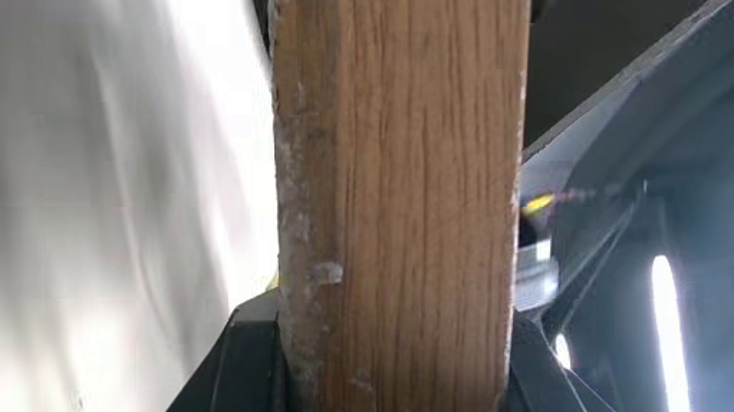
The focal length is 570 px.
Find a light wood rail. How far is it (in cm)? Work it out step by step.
Location: (400, 261)
Edges: (280, 265), (512, 265)
Span in pixels = 512 - 280 = 232 px
Physical span ≈ 2.6 cm
Depth = focal length × physical span / span in pixels = 570 × 2.6 / 232 = 6.4 cm
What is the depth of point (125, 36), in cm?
21.5
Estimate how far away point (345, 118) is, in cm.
6.1
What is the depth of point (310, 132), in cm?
6.1
